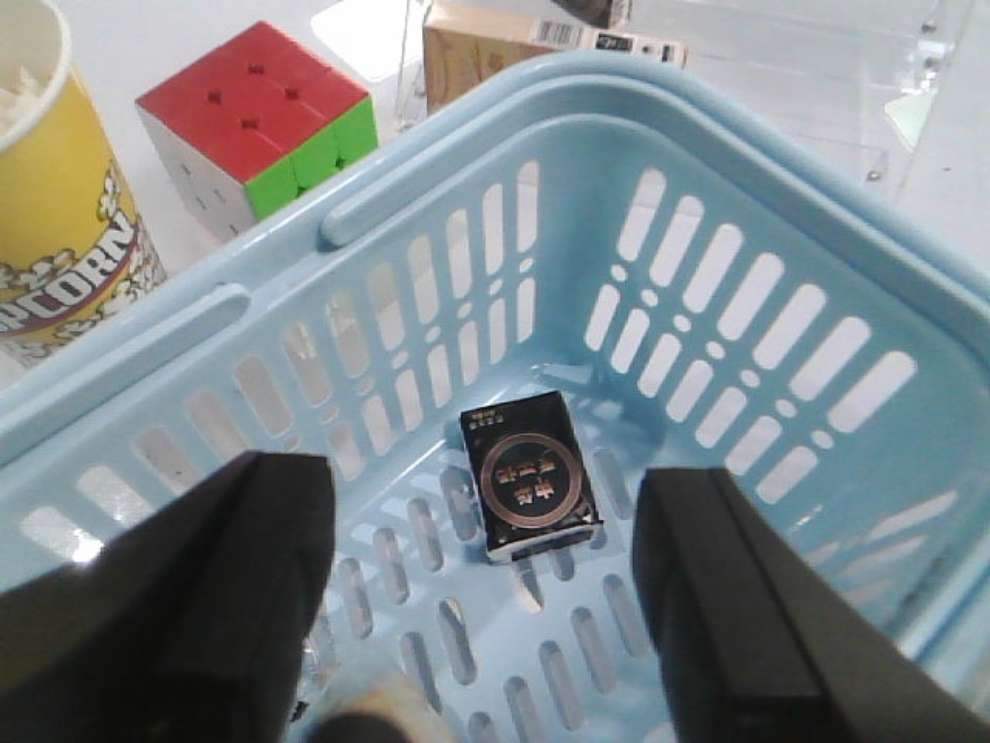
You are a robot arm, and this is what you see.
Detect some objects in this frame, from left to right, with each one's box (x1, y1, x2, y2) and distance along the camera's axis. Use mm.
light blue plastic basket: [0, 53, 990, 743], 349 mm
yellow popcorn bucket: [0, 0, 166, 365], 339 mm
red and green cube: [138, 22, 377, 238], 402 mm
brown cardboard box: [424, 2, 687, 113], 453 mm
black card box: [461, 392, 602, 562], 362 mm

